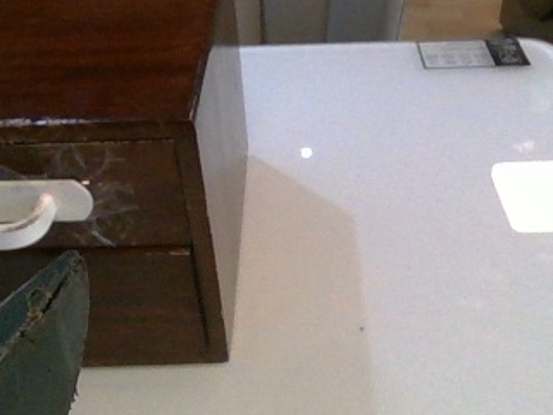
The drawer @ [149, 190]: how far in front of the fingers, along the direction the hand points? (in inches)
9.7 inches.

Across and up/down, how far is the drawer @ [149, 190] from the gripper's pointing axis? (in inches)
Left: 4.0 inches, down: 6.4 inches.

